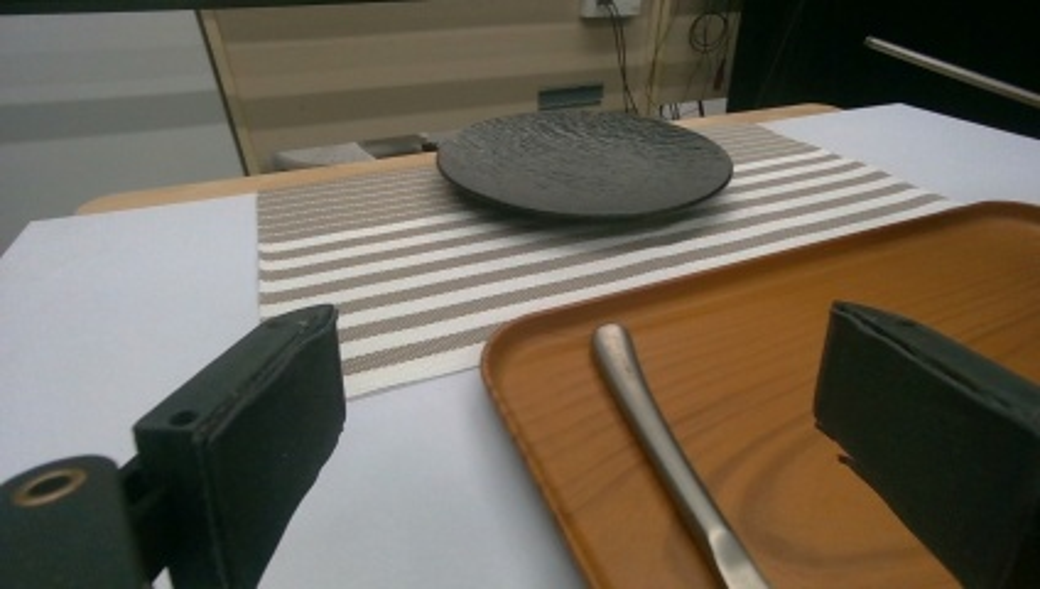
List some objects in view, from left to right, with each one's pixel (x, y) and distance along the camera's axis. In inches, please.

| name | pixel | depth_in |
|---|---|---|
| striped placemat | [418, 278] | 11.2 |
| black round plate | [565, 163] | 15.9 |
| silver metal utensil | [614, 352] | 8.7 |
| brown wooden tray | [732, 357] | 9.0 |

